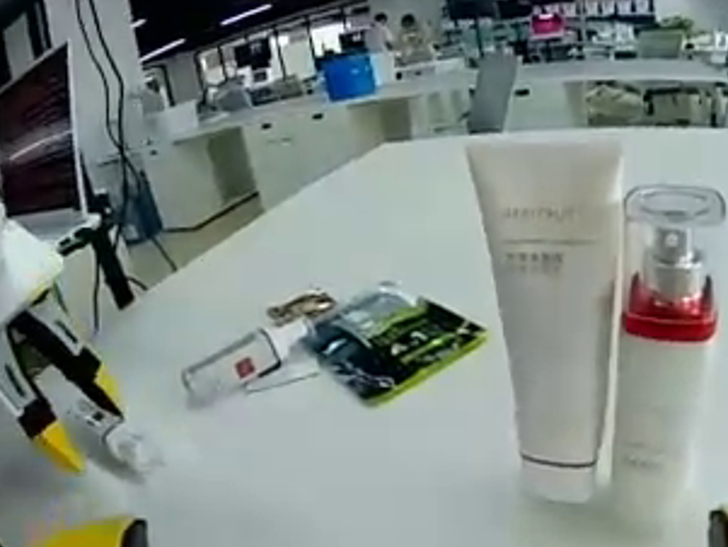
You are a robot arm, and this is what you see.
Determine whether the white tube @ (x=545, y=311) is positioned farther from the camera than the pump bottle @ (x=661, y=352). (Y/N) Y
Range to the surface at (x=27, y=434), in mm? 306 mm
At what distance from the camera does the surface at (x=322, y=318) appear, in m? 0.489 m
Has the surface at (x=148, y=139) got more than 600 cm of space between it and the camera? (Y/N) N
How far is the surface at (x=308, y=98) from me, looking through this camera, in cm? 341.1 cm
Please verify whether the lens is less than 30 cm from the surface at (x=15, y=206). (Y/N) N
